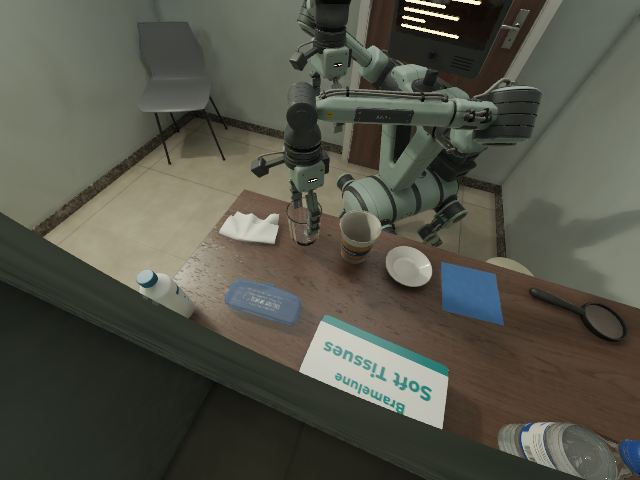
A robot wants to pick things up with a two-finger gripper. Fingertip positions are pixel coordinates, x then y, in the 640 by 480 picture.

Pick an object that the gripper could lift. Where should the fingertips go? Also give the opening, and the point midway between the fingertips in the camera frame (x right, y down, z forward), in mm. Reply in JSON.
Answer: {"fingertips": [[336, 242], [375, 251]], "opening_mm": 86, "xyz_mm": [79, 15, 560]}

